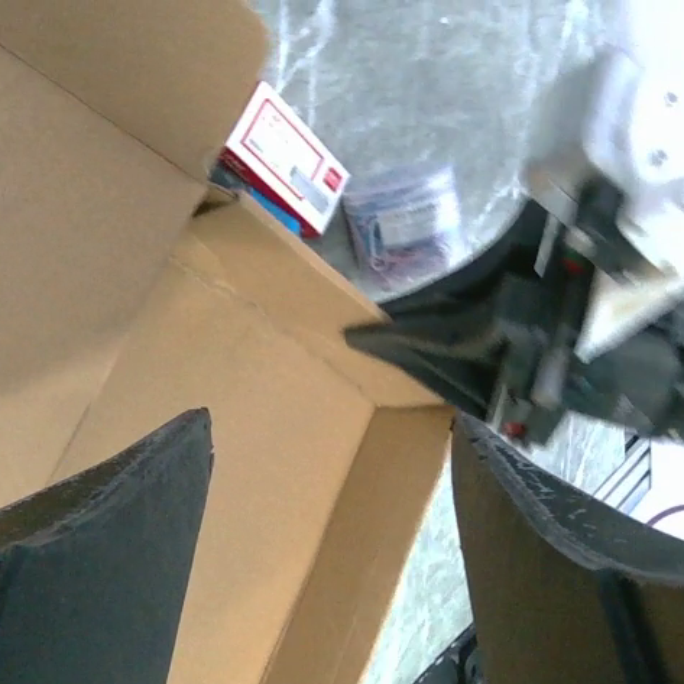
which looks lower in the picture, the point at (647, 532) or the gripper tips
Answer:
the point at (647, 532)
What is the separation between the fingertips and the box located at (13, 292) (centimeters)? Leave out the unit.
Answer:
10.1
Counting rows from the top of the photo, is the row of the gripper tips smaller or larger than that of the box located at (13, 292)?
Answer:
larger
